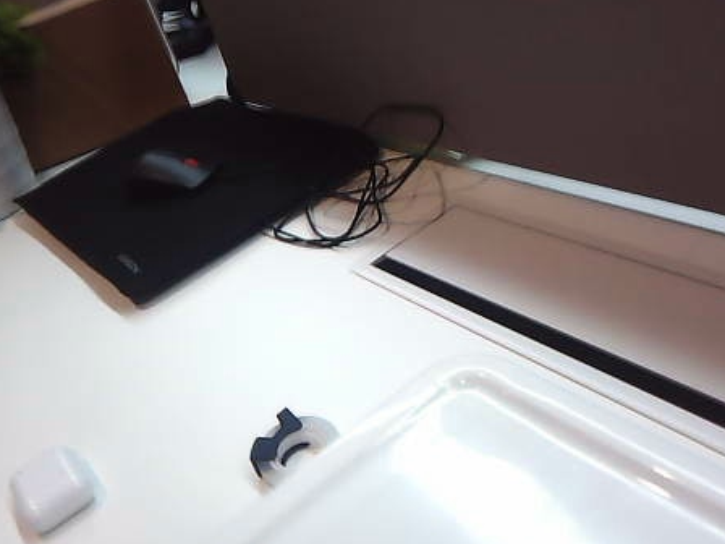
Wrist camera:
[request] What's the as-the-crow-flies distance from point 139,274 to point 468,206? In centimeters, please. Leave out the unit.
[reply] 27.7
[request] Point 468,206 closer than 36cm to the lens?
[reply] no
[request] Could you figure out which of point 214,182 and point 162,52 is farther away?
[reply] point 162,52
